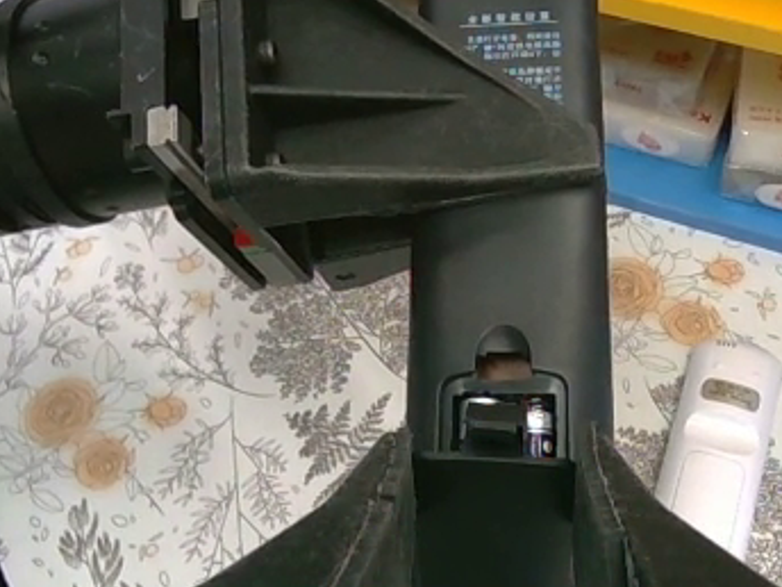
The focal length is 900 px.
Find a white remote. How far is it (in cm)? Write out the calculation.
Location: (714, 465)
Opposite edges: (672, 437), (766, 456)
Span in the image = sqrt((766 - 672)**2 + (456 - 437)**2) = 96 px
True span ~ 4.3 cm
Depth = focal length * true span / span in the image = 900 * 4.3 / 96 = 40.3 cm
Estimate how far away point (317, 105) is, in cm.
20.1
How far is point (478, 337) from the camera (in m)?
0.19
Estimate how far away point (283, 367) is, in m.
0.47
